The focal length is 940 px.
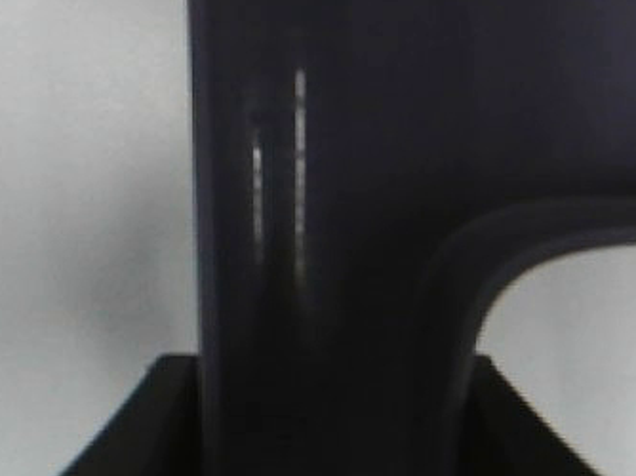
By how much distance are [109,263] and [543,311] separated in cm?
7.4

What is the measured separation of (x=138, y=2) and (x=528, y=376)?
9.1cm

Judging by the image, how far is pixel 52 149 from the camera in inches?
5.93

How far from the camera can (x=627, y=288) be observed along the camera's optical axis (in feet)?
0.53

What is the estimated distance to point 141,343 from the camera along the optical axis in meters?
0.16

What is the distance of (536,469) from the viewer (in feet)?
0.30

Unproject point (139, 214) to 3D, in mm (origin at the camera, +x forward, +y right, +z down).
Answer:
(154, -29, -4)

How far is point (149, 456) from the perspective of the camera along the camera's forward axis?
0.305 feet

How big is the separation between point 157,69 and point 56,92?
0.054 ft

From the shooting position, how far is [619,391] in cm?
16.6

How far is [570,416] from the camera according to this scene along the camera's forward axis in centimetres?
16.7

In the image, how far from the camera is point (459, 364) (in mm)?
117

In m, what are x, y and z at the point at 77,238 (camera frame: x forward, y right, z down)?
(0.154, -0.039, 0.000)

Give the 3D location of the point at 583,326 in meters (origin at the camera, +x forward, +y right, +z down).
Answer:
(0.163, 0.046, 0.015)

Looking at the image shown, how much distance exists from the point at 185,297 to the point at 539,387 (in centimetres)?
6.3

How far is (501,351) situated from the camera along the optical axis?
164 millimetres
